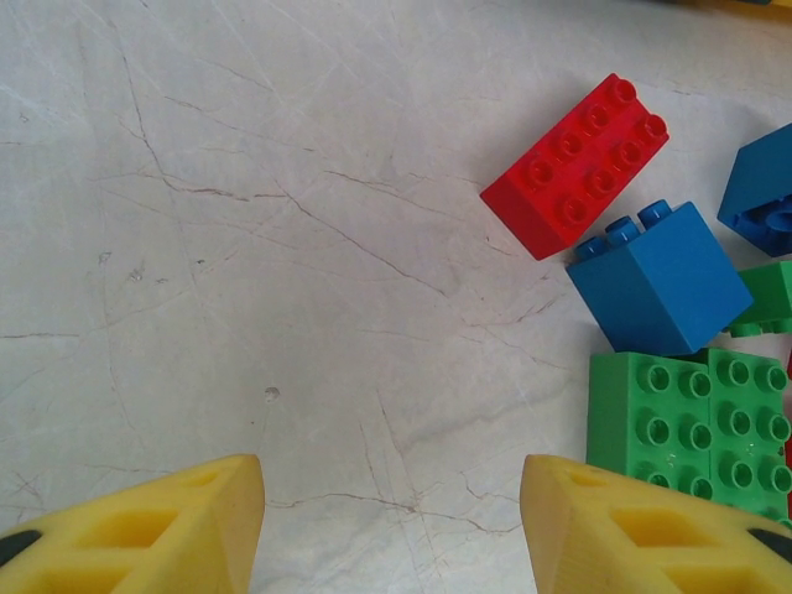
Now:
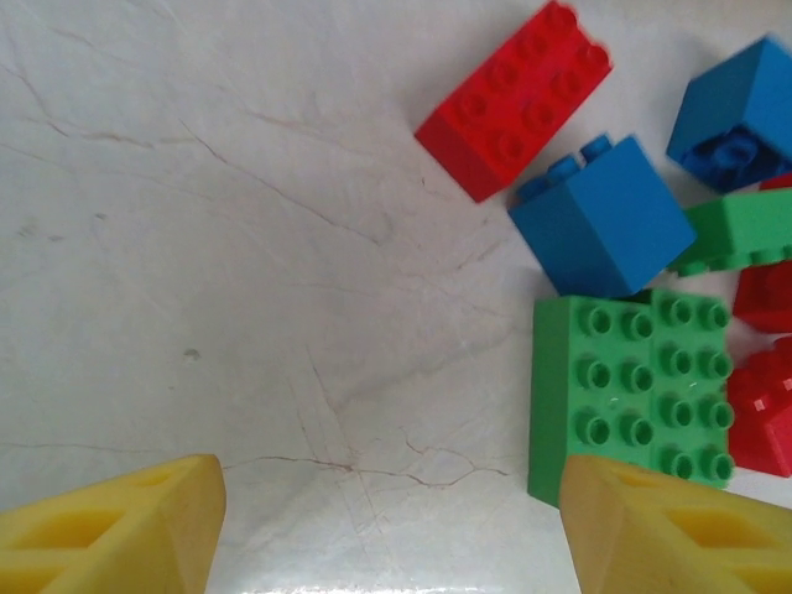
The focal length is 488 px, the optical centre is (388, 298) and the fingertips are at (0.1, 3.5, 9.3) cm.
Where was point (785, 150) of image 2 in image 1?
out of view
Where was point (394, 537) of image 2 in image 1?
[452, 581]
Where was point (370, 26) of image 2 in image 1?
[442, 97]
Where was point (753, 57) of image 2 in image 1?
out of view
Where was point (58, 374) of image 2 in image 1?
[155, 404]
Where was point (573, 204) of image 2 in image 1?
[634, 265]
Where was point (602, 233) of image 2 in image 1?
[662, 293]
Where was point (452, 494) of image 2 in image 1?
[509, 541]
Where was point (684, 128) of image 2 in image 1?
[736, 193]
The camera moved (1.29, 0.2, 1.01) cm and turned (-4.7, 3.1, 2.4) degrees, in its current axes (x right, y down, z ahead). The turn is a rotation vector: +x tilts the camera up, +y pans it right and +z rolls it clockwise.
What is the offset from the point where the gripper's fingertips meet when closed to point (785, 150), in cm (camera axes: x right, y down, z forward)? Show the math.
Match in image 1: out of view, so can't triangulate
Depth by eye ≈ 16.4 cm
Right of the camera ≈ 13.5 cm
Down from the camera ≈ -5.1 cm
From the fingertips = (right, down, depth) − fingertips = (13.5, -5.1, 16.4) − (0.1, 3.5, 9.3) = (13.4, -8.6, 7.1) cm
If I closed now, would that point be between the fingertips? no
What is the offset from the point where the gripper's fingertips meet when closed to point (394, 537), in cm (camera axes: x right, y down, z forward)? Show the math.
Match in image 1: (452, 581)
Lens distortion: small
Corrected for the turn = (452, 581) rotated by (4.7, -3.1, -2.4) degrees = (434, 526)
Parallax in x = 434 − 394 = 40 px
Pixels from centre = 434 − 388 = 46 px
Depth = (focal length × move right − pixels from centre × move ahead) ÷ parallax = (488 × 1.29 − 46 × 1.01) ÷ 40 = (629.52 − 46.46) ÷ 40 = 583.06 ÷ 40 = 14.6 cm
Right of the camera = (x − centre x) × depth ÷ focal length = (394 − 388) × 14.6 ÷ 488 = 0.2 cm
Down from the camera = (y − centre y) × depth ÷ focal length = (537 − 298) × 14.6 ÷ 488 = 7.2 cm
From the fingertips = (right, down, depth) − fingertips = (0.2, 7.2, 14.6) − (0.1, 3.5, 9.3) = (0.1, 3.7, 5.3) cm
If I closed now, would that point be between the fingertips? no
